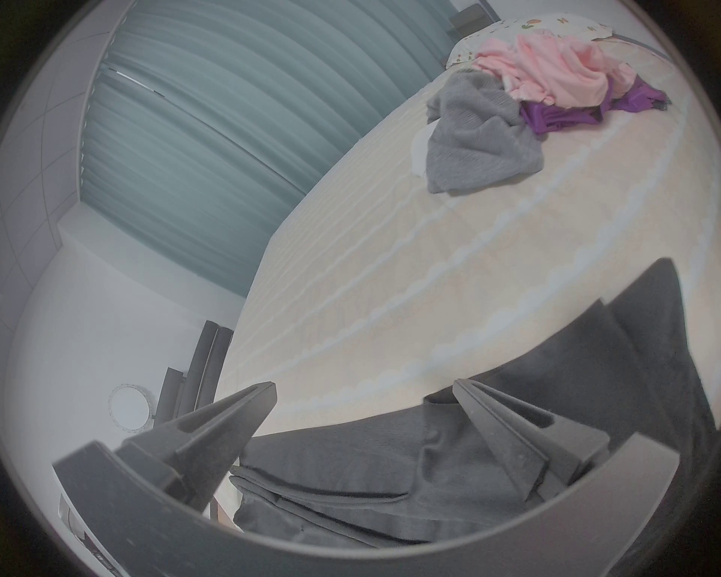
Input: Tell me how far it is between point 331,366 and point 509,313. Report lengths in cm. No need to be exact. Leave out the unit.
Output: 20
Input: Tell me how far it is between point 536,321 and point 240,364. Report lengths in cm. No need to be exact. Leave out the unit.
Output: 69
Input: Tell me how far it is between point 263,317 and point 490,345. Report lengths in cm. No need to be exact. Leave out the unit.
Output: 58
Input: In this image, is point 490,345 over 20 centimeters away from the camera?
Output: no
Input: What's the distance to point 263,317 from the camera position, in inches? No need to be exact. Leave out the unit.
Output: 22
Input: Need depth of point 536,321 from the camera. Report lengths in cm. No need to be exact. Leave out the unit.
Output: 11
